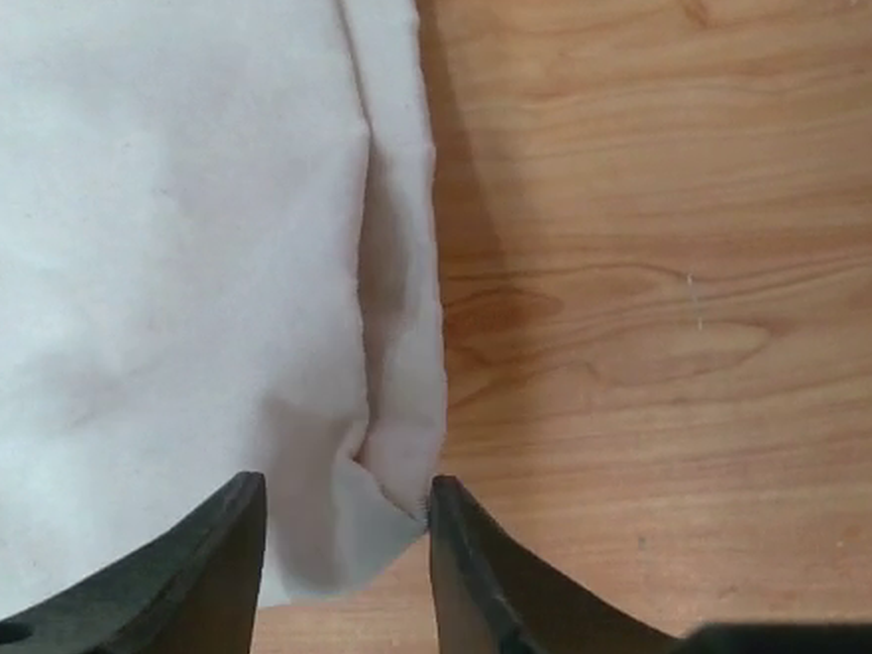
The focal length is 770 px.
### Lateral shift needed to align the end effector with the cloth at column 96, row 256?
0.072 m to the left

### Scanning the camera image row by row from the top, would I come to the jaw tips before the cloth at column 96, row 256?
no

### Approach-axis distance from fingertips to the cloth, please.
0.085 m

